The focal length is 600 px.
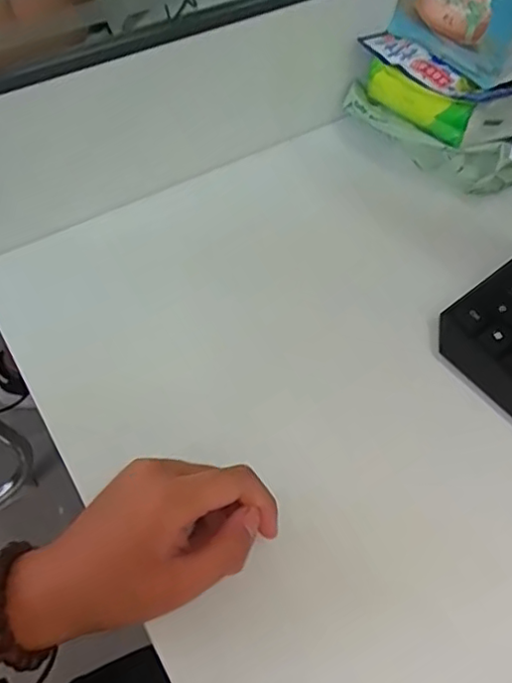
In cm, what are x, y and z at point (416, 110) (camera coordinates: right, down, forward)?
(14.8, -21.2, 54.2)

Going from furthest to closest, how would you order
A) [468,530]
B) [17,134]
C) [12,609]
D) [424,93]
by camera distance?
[424,93] > [17,134] > [468,530] > [12,609]

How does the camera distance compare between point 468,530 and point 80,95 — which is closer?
point 468,530

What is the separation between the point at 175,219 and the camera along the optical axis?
1.961 feet

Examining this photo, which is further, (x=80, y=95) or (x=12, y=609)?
(x=80, y=95)

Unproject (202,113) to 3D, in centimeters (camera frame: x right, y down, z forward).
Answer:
(-4.8, -20.9, 55.3)

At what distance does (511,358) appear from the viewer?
40.3 centimetres

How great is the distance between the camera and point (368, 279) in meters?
0.649

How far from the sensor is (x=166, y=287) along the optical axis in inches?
25.37

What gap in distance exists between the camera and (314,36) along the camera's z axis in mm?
548

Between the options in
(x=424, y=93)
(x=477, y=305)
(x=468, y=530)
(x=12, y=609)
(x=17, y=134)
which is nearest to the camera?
(x=12, y=609)

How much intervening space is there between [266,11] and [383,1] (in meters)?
0.126

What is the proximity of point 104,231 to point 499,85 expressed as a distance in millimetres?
377

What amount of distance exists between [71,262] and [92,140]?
0.386 feet

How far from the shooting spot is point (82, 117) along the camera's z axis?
1.643 feet

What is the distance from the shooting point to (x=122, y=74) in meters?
0.489

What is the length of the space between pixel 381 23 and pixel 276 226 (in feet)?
0.726

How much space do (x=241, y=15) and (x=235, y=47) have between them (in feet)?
0.084

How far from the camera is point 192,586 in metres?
0.313

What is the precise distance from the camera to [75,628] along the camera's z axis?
0.321 meters

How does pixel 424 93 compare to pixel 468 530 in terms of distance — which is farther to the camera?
pixel 424 93

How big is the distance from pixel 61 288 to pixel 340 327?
29.9cm

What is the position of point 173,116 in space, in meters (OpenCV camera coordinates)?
(-0.074, -0.202, 0.542)
